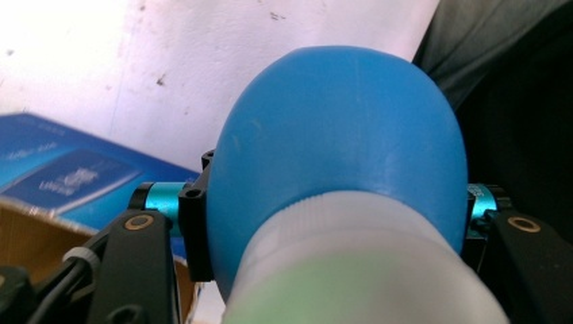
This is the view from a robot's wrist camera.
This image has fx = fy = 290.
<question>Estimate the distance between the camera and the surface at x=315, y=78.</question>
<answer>around 8.5 cm</answer>
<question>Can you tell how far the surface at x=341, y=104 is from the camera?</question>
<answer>around 8.1 cm</answer>
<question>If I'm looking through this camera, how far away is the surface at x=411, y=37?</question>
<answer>around 32.6 cm</answer>
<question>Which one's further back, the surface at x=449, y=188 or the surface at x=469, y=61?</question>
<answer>the surface at x=469, y=61</answer>
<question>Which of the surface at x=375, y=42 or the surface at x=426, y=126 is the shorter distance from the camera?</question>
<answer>the surface at x=426, y=126</answer>
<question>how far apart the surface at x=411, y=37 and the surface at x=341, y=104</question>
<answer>around 30.2 cm</answer>
